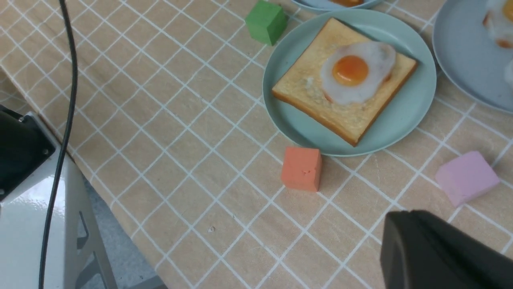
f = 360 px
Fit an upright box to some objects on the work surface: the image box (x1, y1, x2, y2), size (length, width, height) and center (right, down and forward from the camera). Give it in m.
pink block: [435, 151, 500, 207], [0.040, 0.036, 0.034], [0.191, 0.034, 0.333] m
light green plate: [263, 9, 436, 157], [0.185, 0.177, 0.017], [0.102, -0.074, 0.415] m

